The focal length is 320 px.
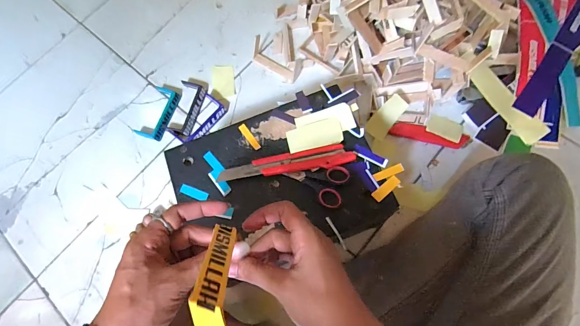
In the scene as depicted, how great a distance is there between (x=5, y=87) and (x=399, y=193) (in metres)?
0.853

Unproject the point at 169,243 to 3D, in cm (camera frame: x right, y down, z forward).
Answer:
(-11.2, 7.5, 29.5)

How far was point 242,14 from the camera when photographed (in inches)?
27.22

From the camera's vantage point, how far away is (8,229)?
1.954 feet

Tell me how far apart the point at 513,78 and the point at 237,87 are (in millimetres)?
500

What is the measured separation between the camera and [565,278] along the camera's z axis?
37.5cm

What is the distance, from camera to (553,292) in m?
0.370

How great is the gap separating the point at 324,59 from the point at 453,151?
294 mm

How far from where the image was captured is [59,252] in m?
0.572

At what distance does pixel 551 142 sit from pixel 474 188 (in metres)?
0.227

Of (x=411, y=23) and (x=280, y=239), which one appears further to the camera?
(x=411, y=23)

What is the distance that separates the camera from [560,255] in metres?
0.382

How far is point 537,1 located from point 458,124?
0.273 metres

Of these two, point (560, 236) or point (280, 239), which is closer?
point (280, 239)

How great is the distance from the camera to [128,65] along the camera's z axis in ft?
2.223

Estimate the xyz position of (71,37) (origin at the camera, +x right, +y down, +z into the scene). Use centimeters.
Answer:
(-49.3, -28.3, 71.7)

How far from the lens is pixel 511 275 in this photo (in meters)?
0.381

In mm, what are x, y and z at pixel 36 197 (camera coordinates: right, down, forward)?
(-489, 67, 609)

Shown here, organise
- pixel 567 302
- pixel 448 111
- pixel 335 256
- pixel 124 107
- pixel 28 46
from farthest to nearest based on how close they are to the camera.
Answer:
1. pixel 28 46
2. pixel 124 107
3. pixel 448 111
4. pixel 567 302
5. pixel 335 256

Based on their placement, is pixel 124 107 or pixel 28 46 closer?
pixel 124 107

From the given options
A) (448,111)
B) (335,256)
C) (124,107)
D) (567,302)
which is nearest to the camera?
(335,256)

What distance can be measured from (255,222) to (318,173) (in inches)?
5.69

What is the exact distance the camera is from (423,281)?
43.1 cm
